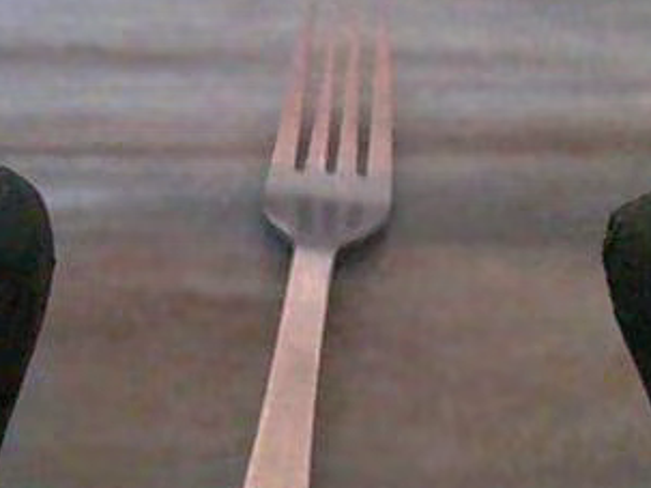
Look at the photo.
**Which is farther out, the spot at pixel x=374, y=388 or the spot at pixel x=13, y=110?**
Farther: the spot at pixel x=13, y=110

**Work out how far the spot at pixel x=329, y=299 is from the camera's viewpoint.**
That's 14.6 centimetres.

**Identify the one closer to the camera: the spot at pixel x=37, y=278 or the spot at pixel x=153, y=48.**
The spot at pixel x=37, y=278, it seems.

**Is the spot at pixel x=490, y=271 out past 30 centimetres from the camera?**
no

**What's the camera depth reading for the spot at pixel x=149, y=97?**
Its depth is about 18.3 centimetres.

